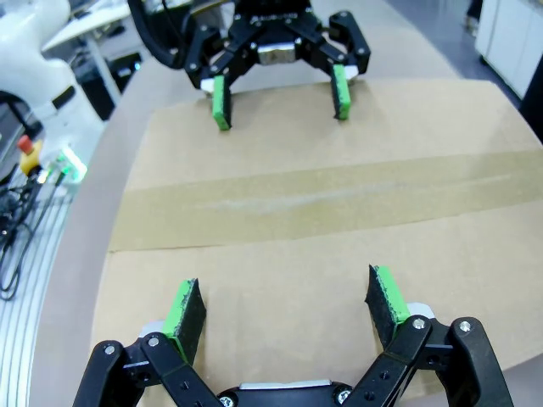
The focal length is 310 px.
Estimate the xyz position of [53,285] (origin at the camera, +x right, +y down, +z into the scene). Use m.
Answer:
(-0.257, 0.089, 0.290)

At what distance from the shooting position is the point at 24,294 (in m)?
0.44

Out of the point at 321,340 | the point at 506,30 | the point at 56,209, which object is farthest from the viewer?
the point at 506,30

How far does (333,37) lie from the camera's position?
0.24 m

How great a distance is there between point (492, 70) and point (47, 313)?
318.6cm

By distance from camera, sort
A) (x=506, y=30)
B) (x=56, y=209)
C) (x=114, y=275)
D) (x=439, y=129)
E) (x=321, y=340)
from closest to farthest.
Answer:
(x=321, y=340) < (x=114, y=275) < (x=439, y=129) < (x=56, y=209) < (x=506, y=30)

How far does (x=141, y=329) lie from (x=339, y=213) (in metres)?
0.12

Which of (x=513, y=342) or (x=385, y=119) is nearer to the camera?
(x=513, y=342)

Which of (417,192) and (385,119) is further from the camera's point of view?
(385,119)

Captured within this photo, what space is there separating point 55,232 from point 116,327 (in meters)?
0.52

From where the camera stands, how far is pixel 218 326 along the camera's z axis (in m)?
0.14

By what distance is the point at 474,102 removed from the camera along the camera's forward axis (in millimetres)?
212

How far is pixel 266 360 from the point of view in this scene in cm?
12.8

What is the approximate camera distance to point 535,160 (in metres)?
0.17

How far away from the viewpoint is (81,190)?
37.0 cm

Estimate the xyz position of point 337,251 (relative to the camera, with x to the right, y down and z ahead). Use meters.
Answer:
(0.034, 0.022, 0.156)

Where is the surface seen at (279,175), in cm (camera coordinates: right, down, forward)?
(0.5, -2.1, 19.0)

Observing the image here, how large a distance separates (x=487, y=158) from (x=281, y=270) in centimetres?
16.2

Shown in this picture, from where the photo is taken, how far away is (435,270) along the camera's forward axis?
0.14 metres

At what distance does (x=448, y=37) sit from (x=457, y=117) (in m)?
3.27

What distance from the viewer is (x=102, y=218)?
0.34 m

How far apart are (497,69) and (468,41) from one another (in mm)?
696

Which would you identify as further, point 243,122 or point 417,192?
point 243,122
